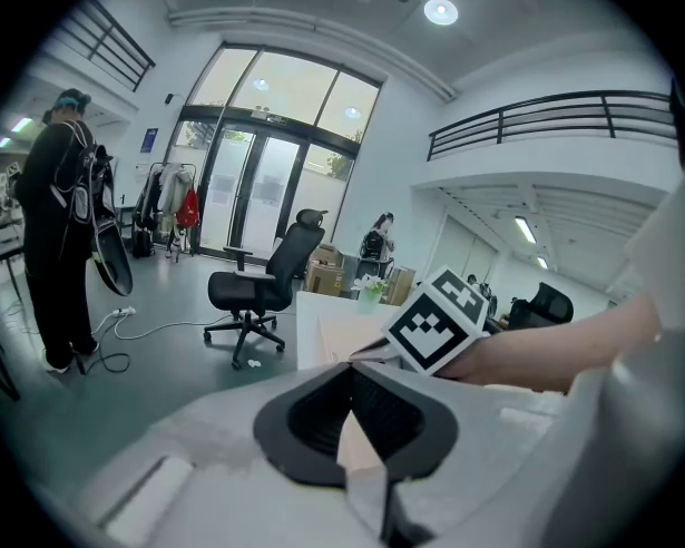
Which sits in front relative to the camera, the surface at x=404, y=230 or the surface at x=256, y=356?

the surface at x=256, y=356

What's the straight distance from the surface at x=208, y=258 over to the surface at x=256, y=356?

2.29 metres

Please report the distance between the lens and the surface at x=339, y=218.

2.91 metres

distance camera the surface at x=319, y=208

2.86 metres

